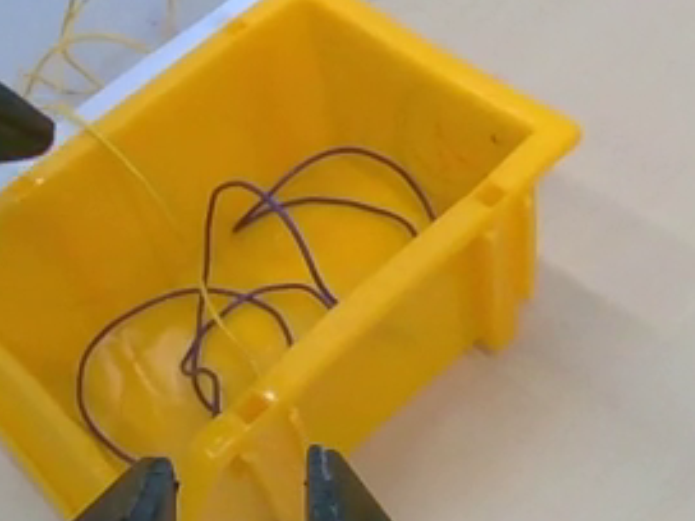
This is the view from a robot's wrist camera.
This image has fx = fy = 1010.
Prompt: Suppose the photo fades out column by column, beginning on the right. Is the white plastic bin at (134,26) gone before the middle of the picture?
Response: no

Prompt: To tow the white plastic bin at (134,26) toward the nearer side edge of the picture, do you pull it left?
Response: yes

